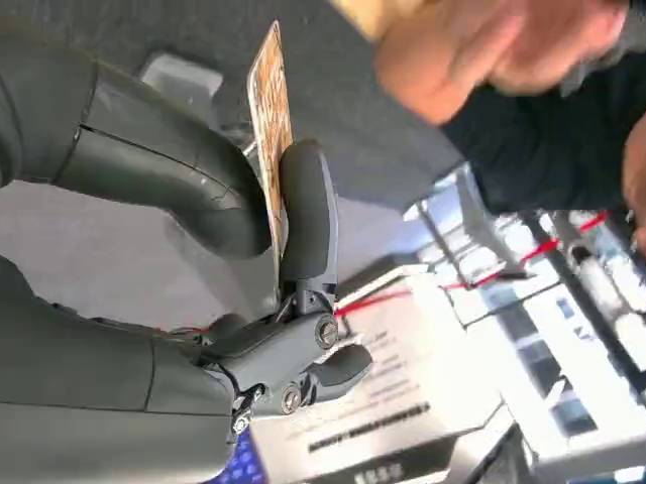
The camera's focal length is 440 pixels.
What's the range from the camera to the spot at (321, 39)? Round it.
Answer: 1.6 m
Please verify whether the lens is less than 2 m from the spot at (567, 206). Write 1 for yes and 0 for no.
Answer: 1
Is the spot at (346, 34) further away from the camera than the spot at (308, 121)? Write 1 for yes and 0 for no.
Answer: 0
